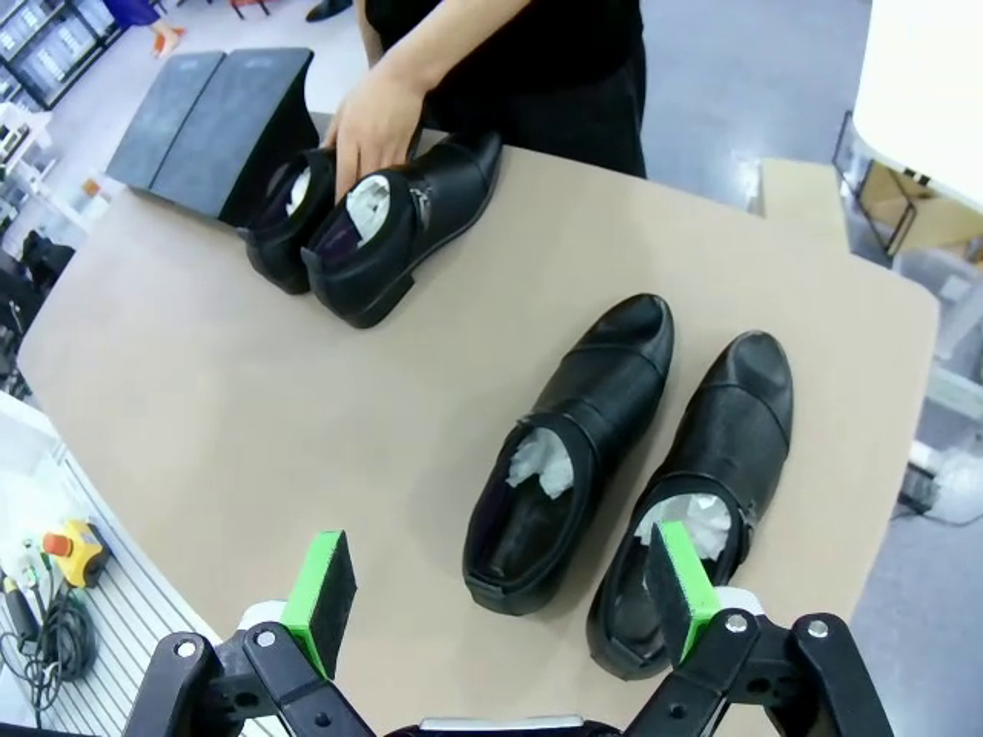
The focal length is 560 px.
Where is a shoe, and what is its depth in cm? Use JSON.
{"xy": [503, 567], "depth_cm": 35.5}
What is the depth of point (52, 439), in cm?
81.9
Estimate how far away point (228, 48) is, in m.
2.873
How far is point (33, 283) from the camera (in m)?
2.217
